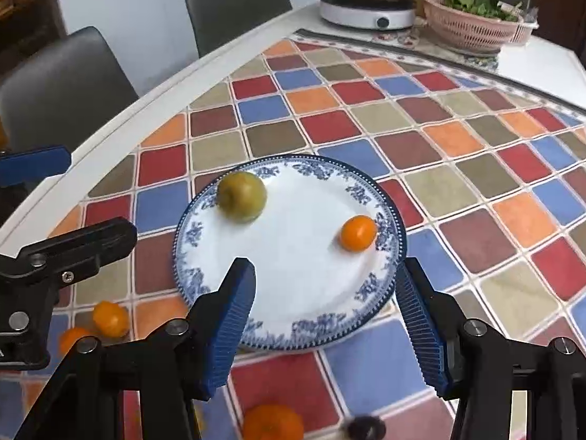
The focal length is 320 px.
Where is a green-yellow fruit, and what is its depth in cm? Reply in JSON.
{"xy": [242, 196], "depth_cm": 29.2}
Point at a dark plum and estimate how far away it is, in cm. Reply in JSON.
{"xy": [365, 429], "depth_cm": 16.5}
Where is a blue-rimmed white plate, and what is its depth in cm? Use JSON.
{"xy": [300, 263], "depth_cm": 28.3}
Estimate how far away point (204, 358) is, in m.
0.069
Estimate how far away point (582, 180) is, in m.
0.364
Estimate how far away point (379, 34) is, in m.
0.707
